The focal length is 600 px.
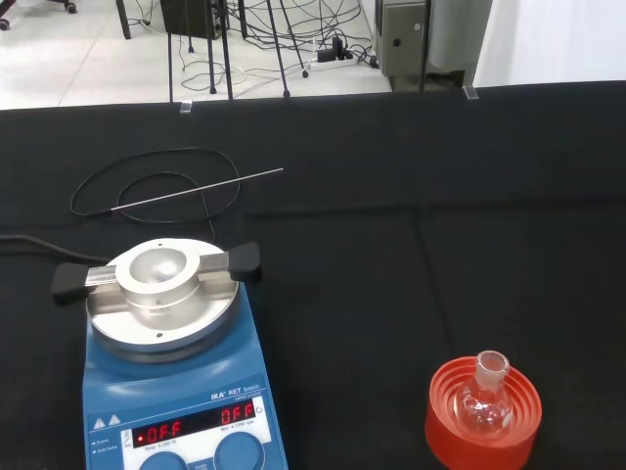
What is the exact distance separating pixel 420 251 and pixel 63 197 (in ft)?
1.628

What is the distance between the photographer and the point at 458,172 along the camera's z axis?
868mm

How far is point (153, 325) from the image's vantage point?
0.538 metres

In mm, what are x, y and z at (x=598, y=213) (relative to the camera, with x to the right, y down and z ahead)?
(369, -29, 790)

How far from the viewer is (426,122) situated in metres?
0.979

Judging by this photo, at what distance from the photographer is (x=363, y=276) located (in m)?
0.707

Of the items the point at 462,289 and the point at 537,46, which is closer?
the point at 462,289

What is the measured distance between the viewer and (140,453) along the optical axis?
49.3 cm

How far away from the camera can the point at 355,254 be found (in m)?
0.737

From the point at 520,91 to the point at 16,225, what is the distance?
0.831 metres

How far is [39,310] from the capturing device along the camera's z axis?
67.4cm

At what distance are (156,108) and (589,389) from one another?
0.791 metres

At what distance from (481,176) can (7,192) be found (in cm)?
67.2

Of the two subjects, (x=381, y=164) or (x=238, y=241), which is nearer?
(x=238, y=241)

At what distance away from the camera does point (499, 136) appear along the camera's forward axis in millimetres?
941

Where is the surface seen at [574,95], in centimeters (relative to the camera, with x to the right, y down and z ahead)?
(44.5, -24.2, 103.7)

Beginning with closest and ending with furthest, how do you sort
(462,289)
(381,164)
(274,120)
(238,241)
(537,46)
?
(462,289) < (238,241) < (381,164) < (274,120) < (537,46)

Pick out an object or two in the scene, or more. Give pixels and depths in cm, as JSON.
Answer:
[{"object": "thin metal probe rod", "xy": [201, 189], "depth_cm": 84.4}, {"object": "round-bottom flask", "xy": [487, 398], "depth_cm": 50.1}, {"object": "black cloth", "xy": [411, 245], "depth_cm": 74.8}, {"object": "round metal heating block", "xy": [158, 284], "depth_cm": 53.8}, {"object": "blue magnetic stirrer hotplate", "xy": [176, 392], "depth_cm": 52.3}]
